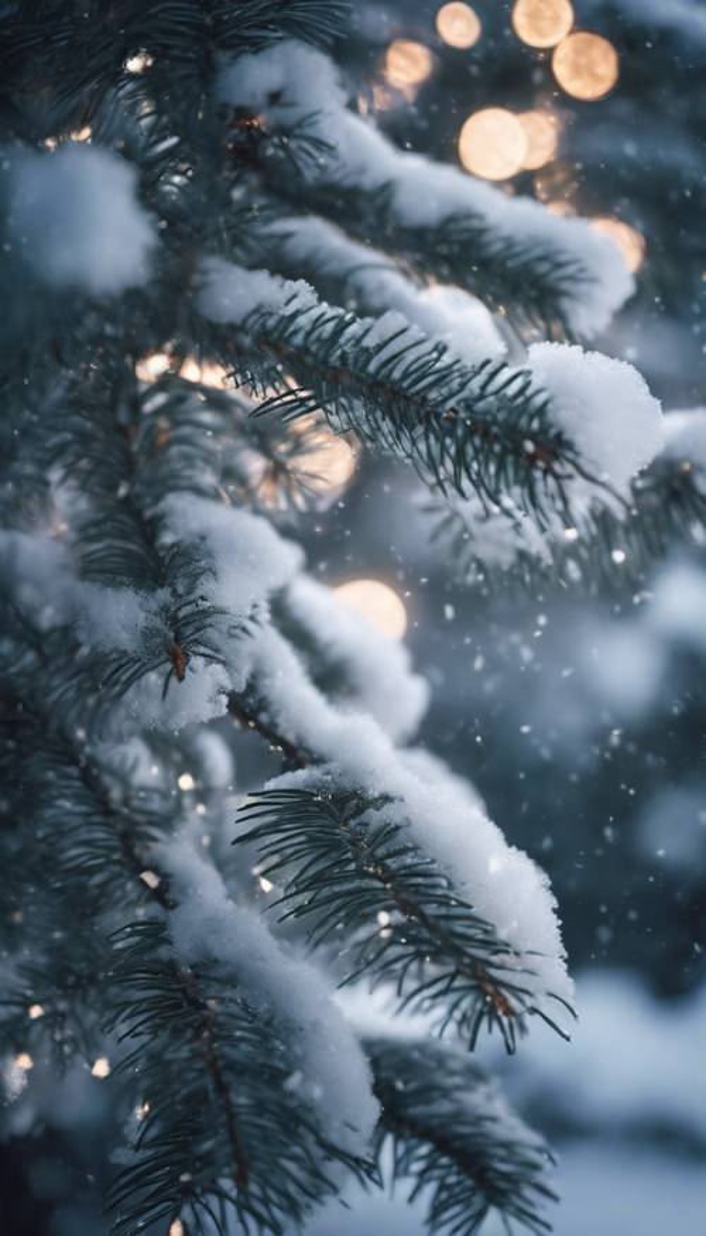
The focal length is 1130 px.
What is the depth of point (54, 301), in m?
0.515
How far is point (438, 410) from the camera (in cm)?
47.9
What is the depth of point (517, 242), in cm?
67.6
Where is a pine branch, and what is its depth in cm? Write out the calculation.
Position in the image: (386, 910)
Endpoints: (256, 794), (555, 1026)
Size in pixels = sqrt((555 - 256)^2 + (1026 - 794)^2) = 378 px
True size: about 16.0 cm
Depth = focal length * true size / size in pixels = 1130 * 16.0 / 378 = 47.8 cm
